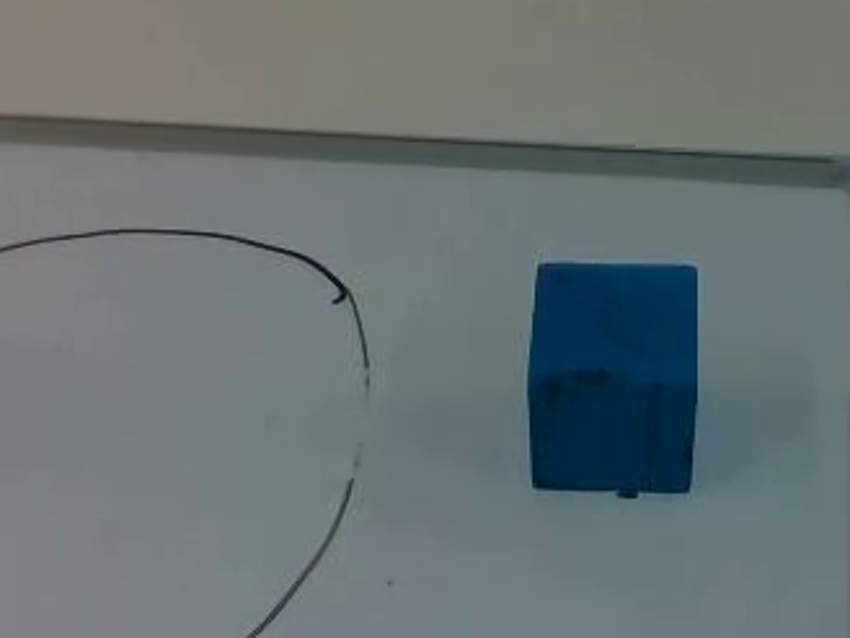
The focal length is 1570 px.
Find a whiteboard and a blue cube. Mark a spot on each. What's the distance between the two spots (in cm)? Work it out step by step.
Whiteboard: pixel (86, 450), depth ≈ 49.8 cm
Blue cube: pixel (616, 326), depth ≈ 45.7 cm
Difference across the image ≈ 17.1 cm
Depth difference = 49.8 − 45.7 = 4.1 cm
Straight-line distance = √(difference across the image² + depth difference²) = √(17.1² + 4.1²) = 17.6 cm
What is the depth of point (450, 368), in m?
0.520
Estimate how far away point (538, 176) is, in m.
0.586
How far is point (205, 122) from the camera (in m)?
0.610
